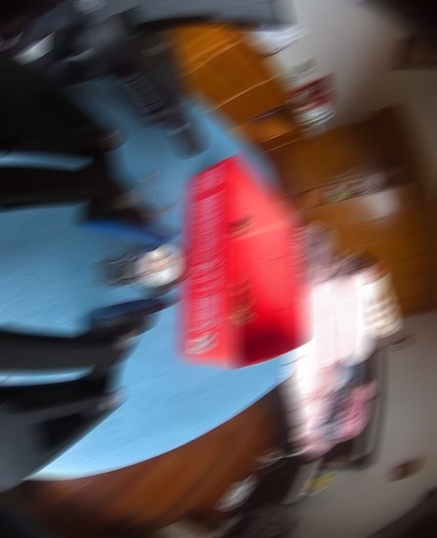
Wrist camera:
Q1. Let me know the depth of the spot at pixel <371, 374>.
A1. Approx. 1.99 meters.

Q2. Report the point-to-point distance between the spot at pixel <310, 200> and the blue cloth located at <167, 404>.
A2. Approx. 3.78 meters.

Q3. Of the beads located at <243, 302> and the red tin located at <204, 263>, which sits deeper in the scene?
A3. The beads.

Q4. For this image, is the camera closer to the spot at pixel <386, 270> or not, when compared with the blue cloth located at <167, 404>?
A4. No.

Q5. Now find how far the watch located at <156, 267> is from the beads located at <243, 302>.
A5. Approx. 0.18 meters.

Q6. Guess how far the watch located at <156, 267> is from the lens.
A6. Approx. 0.12 meters.

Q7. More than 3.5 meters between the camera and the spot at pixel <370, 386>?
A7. No.

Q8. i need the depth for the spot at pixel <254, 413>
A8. Approx. 1.21 meters.

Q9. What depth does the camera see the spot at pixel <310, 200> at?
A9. Approx. 3.25 meters.

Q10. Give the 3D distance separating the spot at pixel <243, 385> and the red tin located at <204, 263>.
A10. Approx. 0.21 meters.

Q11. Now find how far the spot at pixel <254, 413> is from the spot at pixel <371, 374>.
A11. Approx. 2.10 meters.

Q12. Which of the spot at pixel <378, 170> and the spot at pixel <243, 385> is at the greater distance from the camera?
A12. The spot at pixel <378, 170>.

